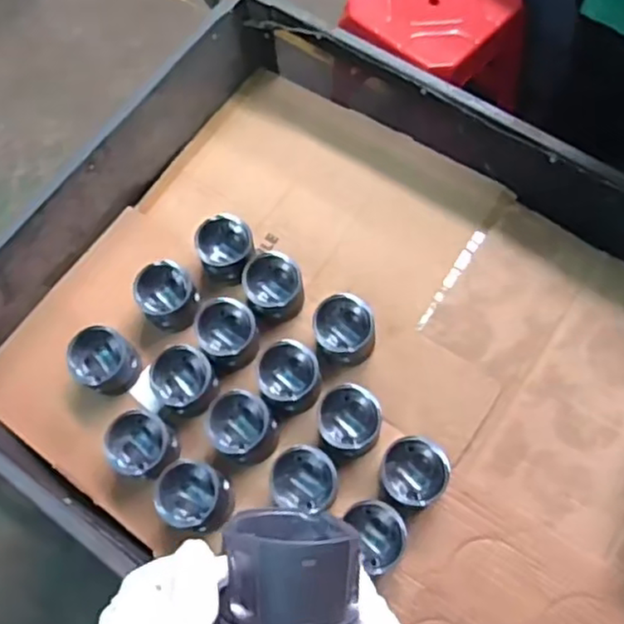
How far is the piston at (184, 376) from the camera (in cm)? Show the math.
Edge pixels: (184, 344), (184, 416)
Real span ≈ 10.4 cm
Span in the image = 416 - 344 = 72 px
Focal length ≈ 660 px
Distance = focal length × real span / span in the image = 660 × 10.4 / 72 = 95.3 cm
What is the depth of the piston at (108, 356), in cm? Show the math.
Edge pixels: (66, 361), (140, 361)
Real span ≈ 10.9 cm
Span in the image = 140 - 66 = 74 px
Distance = focal length × real span / span in the image = 660 × 10.9 / 74 = 97.2 cm
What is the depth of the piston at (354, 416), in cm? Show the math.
Edge pixels: (350, 383), (350, 459)
Real span ≈ 10.4 cm
Span in the image = 459 - 383 = 76 px
Distance = focal length × real span / span in the image = 660 × 10.4 / 76 = 90.3 cm
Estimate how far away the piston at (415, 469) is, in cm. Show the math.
Edge pixels: (413, 436), (413, 511)
Real span ≈ 9.9 cm
Span in the image = 511 - 436 = 75 px
Distance = focal length × real span / span in the image = 660 × 9.9 / 75 = 87.1 cm
